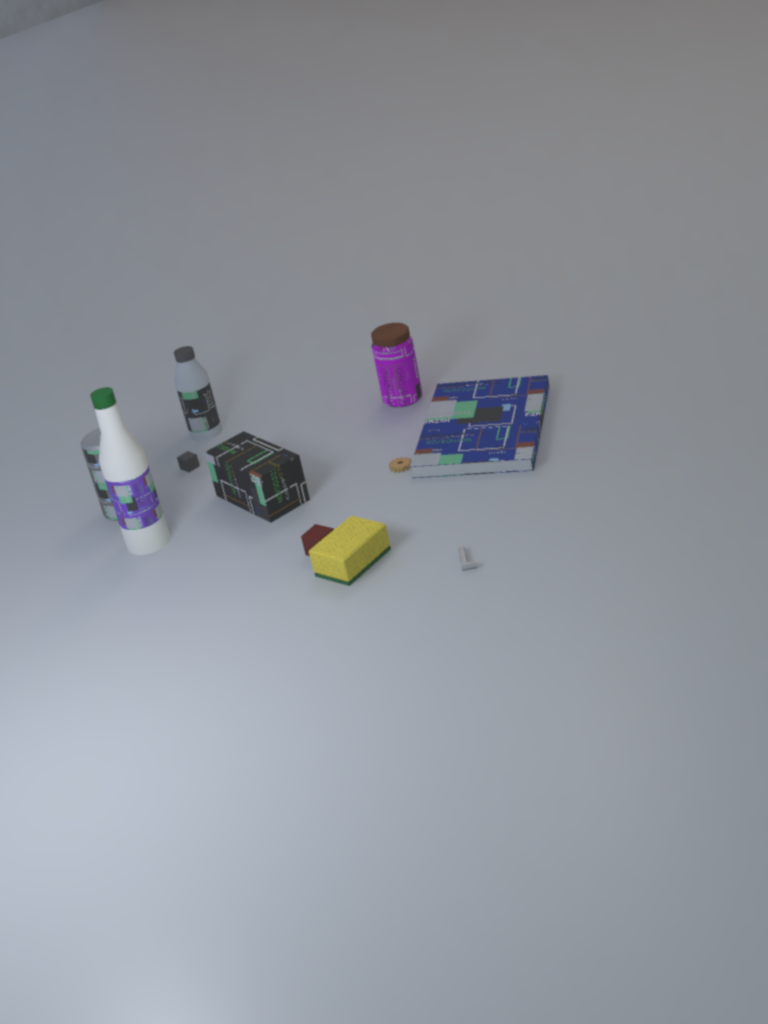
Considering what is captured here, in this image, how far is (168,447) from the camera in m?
2.166

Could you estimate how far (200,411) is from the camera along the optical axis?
2139 mm

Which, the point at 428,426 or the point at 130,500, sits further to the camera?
the point at 428,426

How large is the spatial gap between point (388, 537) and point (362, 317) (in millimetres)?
766

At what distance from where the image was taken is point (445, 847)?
133.8 cm

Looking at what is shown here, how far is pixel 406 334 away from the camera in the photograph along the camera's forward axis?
6.849ft

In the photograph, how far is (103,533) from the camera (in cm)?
197.3

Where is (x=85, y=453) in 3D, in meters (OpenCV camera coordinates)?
(-0.411, -0.081, 1.946)

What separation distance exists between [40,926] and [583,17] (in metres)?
3.351

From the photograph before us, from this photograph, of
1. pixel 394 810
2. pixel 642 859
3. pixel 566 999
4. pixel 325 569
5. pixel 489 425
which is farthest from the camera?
pixel 489 425

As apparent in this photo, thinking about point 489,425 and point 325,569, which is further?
point 489,425

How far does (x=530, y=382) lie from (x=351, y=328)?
0.452 meters

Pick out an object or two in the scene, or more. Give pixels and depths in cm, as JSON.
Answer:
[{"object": "jar", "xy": [396, 365], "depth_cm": 209.6}, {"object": "bottle", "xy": [128, 479], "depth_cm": 184.5}]

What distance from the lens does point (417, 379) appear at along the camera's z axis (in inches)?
83.74

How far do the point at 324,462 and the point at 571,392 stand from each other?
379mm

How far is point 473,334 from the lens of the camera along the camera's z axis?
231.7 cm

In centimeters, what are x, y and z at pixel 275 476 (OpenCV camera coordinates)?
(-14.5, -4.8, 189.5)

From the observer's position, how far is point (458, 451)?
1.950 meters
